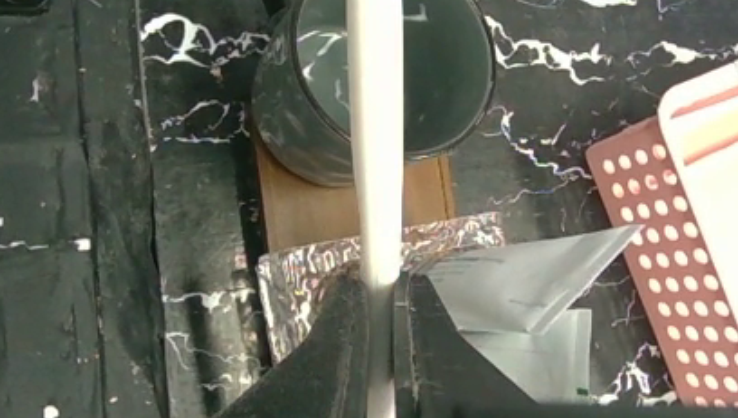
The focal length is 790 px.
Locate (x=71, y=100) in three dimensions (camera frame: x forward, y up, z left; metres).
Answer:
(0.384, 0.053, 0.145)

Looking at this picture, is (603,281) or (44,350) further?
(603,281)

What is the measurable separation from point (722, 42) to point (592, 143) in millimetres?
139

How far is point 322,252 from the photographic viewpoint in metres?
0.301

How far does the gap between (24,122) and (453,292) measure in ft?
0.743

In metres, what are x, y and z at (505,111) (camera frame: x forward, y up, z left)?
(0.462, 0.058, -0.081)

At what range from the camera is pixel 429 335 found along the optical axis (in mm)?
107

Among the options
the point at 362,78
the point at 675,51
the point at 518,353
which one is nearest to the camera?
the point at 362,78

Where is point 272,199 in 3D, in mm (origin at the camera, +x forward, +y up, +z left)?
(377, 5, 46)

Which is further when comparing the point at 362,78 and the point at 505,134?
the point at 505,134

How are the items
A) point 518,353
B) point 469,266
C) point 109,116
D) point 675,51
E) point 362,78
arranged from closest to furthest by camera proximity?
point 362,78, point 518,353, point 469,266, point 109,116, point 675,51

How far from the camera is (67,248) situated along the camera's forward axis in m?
0.375

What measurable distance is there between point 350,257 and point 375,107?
18.1 centimetres

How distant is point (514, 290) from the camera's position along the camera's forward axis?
24.8 cm

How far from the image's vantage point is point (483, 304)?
0.257 metres

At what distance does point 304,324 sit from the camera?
29.6cm

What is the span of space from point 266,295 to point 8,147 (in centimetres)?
15.5

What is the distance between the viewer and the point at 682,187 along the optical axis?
402mm

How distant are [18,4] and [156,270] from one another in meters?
0.143

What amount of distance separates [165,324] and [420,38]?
7.17 inches

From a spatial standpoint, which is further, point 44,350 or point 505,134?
point 505,134

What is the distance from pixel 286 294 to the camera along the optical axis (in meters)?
0.299

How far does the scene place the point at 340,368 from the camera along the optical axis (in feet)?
0.310
